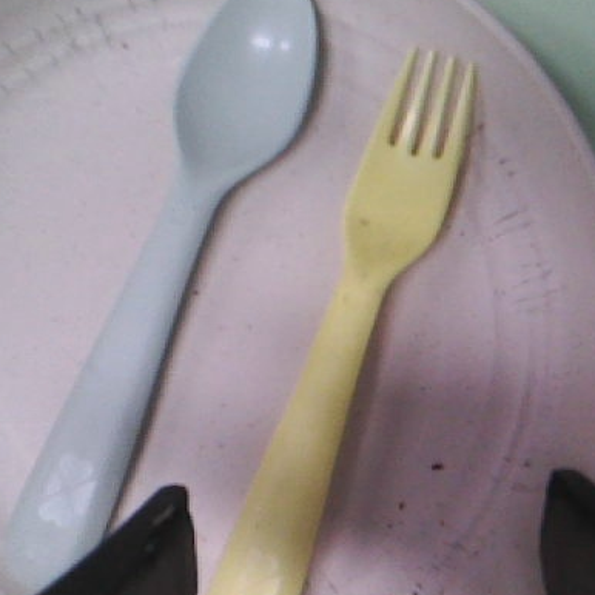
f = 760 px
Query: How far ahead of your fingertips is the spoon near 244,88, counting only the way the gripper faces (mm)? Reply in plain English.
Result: Only counting the approach direction, the spoon near 244,88 is forward of the fingertip plane by 99 millimetres.
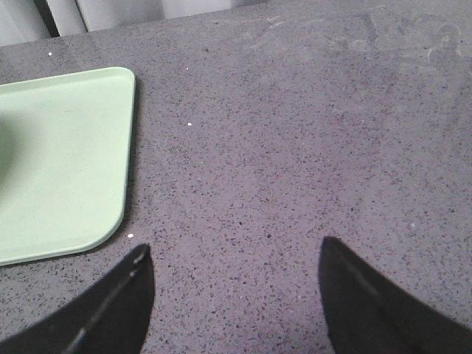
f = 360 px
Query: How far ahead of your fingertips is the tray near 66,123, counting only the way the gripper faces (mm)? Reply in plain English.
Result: Only counting the approach direction, the tray near 66,123 is forward of the fingertip plane by 311 millimetres.
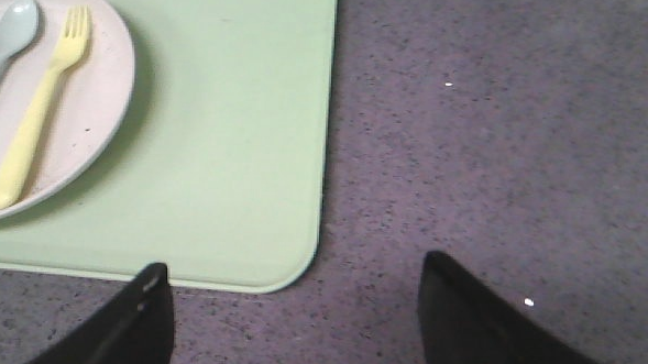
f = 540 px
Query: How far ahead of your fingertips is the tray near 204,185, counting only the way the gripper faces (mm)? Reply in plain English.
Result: Only counting the approach direction, the tray near 204,185 is forward of the fingertip plane by 213 millimetres.
